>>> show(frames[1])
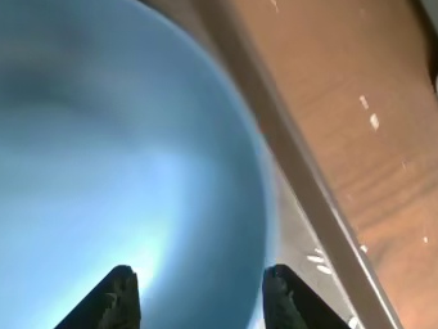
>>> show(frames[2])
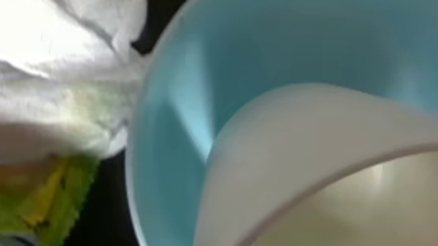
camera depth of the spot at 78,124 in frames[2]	0.147 metres.
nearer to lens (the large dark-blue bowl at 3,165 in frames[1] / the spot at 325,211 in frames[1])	The large dark-blue bowl at 3,165 in frames[1].
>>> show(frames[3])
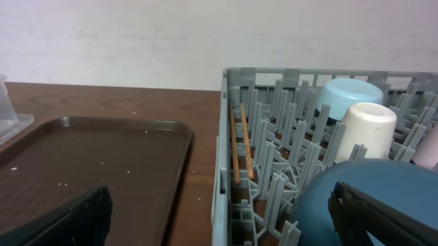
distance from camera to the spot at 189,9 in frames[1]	0.214 metres.
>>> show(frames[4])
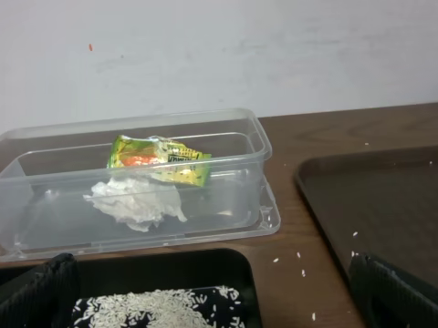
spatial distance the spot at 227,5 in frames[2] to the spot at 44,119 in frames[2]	0.059 metres.
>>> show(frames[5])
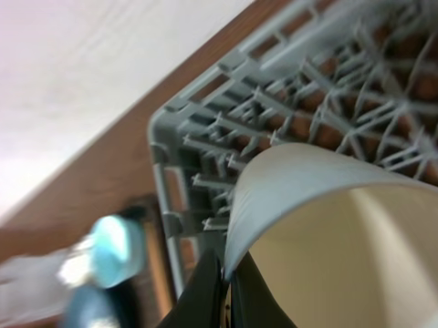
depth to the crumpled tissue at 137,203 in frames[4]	0.297 metres.
